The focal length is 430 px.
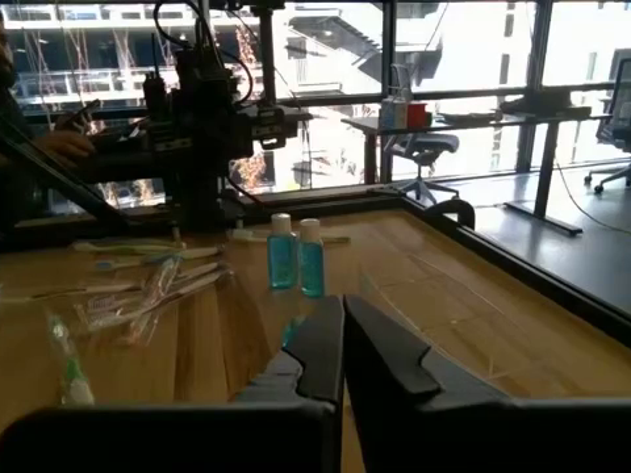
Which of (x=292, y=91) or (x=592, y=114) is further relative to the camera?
(x=292, y=91)

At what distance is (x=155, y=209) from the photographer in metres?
0.784

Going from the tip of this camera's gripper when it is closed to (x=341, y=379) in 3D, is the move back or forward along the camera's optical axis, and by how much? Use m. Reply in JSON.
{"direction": "back", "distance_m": 0.044}

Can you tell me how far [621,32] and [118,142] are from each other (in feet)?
16.216

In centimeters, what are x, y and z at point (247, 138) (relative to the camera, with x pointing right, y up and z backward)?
(-9.0, 13.0, -56.3)

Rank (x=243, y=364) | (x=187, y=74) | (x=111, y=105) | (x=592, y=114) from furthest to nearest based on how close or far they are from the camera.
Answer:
(x=111, y=105) → (x=592, y=114) → (x=187, y=74) → (x=243, y=364)

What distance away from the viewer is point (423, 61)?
12.430 feet

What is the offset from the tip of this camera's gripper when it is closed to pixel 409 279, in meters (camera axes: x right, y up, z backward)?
(0.112, -0.036, -0.442)

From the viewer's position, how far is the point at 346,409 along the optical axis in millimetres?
322

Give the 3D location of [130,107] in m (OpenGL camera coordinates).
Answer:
(-1.448, 1.016, -3.298)

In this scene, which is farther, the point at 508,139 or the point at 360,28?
the point at 508,139

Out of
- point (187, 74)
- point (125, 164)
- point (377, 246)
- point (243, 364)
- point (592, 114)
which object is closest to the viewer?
point (243, 364)

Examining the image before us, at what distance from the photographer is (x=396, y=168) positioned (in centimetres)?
372.3

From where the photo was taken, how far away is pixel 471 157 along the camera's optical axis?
3985mm

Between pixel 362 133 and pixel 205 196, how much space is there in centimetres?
251.0

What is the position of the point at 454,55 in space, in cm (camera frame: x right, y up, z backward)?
(124.8, 162.8, -384.5)

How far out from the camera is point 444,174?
3958 mm

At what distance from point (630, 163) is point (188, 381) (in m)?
4.875

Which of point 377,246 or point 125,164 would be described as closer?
point 377,246

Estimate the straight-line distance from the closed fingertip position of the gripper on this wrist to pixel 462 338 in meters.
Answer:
0.352

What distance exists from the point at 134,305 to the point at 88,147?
2.541ft

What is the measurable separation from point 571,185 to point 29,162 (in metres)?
4.330

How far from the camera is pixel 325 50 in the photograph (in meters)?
3.548

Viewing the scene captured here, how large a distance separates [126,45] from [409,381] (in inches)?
147.01

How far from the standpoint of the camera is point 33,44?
3.042m

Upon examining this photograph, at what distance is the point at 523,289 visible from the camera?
1.691 feet

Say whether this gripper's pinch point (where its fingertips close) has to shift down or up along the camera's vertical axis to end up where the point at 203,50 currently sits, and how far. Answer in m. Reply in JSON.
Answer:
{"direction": "up", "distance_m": 0.267}
